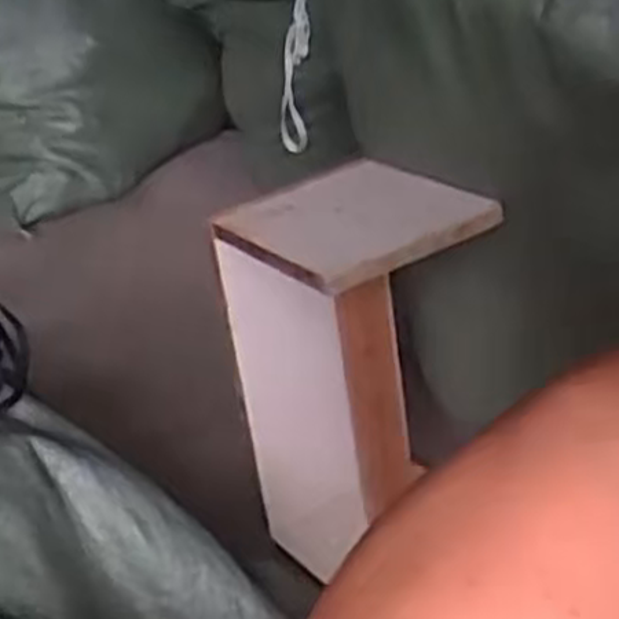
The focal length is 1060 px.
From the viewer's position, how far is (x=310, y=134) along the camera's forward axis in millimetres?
1678

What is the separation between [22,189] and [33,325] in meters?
0.324

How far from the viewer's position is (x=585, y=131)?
85.6 centimetres

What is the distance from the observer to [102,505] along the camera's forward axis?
0.875m

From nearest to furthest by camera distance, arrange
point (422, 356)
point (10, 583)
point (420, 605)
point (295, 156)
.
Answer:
1. point (420, 605)
2. point (10, 583)
3. point (422, 356)
4. point (295, 156)

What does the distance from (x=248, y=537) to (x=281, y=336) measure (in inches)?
9.82

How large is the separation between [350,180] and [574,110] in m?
0.317

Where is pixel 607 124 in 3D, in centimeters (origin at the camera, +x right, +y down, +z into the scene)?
(23.6, -14.6, 82.1)

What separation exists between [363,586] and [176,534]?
0.645 m

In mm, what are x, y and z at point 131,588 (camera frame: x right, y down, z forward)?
(-144, 225, 876)

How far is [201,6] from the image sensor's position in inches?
78.75

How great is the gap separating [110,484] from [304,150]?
93.5cm

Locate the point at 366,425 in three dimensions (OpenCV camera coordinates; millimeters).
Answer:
(66, 134, 1230)

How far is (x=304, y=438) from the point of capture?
4.008ft

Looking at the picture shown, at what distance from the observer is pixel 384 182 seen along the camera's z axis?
1.114 m

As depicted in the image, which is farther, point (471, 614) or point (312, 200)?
point (312, 200)

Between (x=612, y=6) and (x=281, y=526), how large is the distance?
2.485 ft

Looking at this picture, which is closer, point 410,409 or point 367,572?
point 367,572

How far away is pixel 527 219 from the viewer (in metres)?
1.020

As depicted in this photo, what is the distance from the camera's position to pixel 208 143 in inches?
101.19

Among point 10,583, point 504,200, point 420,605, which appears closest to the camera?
point 420,605

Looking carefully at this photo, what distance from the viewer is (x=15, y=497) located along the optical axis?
811 millimetres

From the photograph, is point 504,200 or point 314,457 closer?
point 504,200
